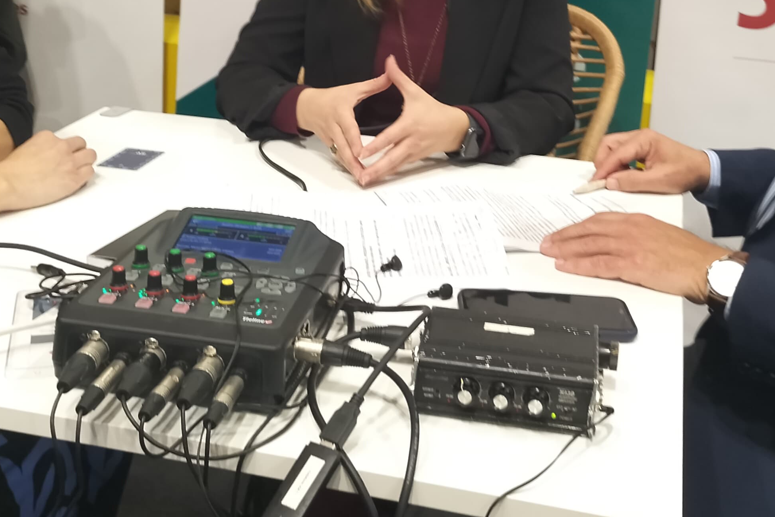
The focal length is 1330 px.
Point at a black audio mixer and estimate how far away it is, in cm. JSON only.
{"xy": [210, 295], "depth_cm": 101.4}
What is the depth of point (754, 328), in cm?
109.6
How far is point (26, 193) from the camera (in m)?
1.331
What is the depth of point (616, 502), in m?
0.892
